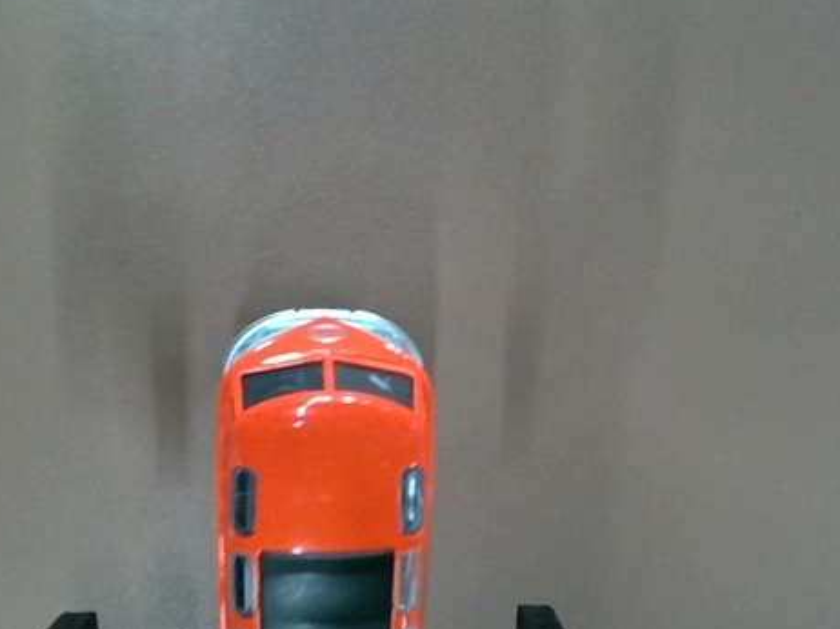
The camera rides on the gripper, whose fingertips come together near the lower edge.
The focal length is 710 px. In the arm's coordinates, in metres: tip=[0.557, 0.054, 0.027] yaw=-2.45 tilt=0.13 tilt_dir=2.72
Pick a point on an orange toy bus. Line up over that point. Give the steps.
Orange toy bus: at (324, 402)
Where the gripper would land: (312, 623)
Error right in the picture ≈ 0.004 m
Error up in the picture ≈ 0.059 m
Picture right, in the arm's axes = (cos(yaw), sin(yaw)) = (cos(-2.45), sin(-2.45)) = (-0.770, -0.638)
Picture up, in the arm's axes = (-sin(yaw), cos(yaw)) = (0.638, -0.770)
Move = error right × picture right + error up × picture up = 0.004 × (-0.770, -0.638) + 0.059 × (0.638, -0.770) = (0.035, -0.048) m
New position = tip + move = (0.557, 0.054) + (0.035, -0.048) = (0.592, 0.006) m
Distance to move = √(0.035² + (-0.048)²) = 0.059 m
Lined up before moving (within 0.02 m)? 0.059 ≥ 0.02, so no
